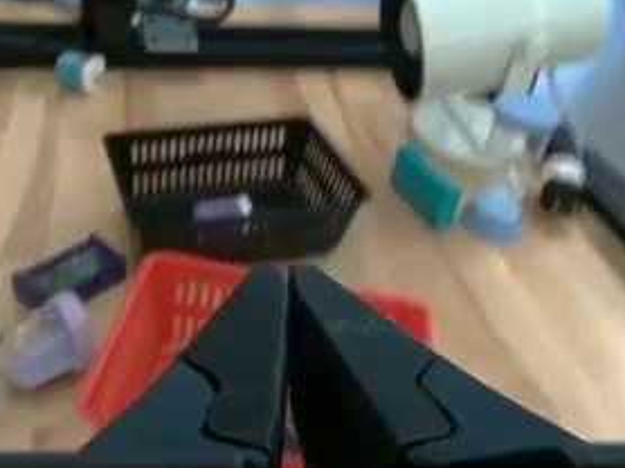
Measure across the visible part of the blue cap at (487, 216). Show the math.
True size ≈ 4.0 cm
Edges: (462, 216), (520, 216)
Size in pixels = 520 - 462 = 58 px
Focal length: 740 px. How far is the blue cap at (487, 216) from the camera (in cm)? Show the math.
Depth = focal length × true size / size in pixels = 740 × 4.0 / 58 = 51.0 cm
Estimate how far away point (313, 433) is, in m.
0.085
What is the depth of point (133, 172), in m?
0.516
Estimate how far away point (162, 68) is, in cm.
71.8
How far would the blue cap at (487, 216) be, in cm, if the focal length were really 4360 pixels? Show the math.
Depth = focal length × true size / size in pixels = 4360 × 4.0 / 58 = 300.7 cm
